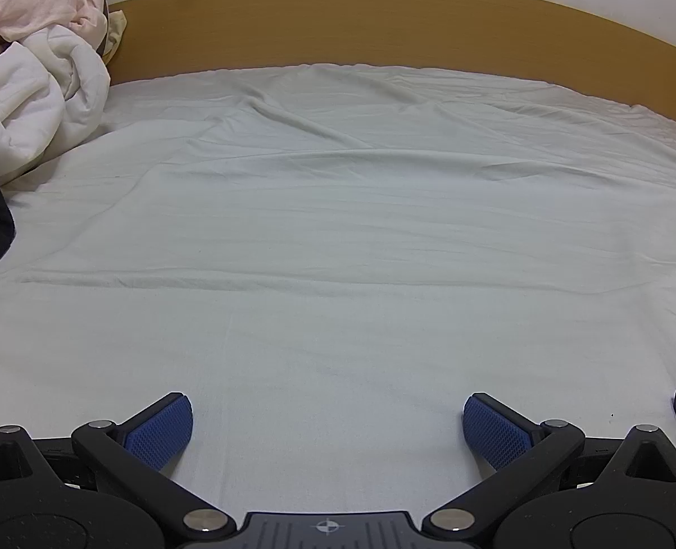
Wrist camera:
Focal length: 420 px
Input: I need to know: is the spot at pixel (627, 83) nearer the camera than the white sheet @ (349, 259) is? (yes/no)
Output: No.
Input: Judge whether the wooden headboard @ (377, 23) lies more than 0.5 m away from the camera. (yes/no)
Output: Yes.
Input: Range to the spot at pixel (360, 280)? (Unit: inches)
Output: 8.7 in.
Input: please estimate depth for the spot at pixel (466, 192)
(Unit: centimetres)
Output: 31.1 cm.
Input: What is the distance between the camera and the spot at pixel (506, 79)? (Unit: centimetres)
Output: 74.7 cm.
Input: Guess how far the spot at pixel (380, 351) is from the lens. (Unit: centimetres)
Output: 17.9 cm.
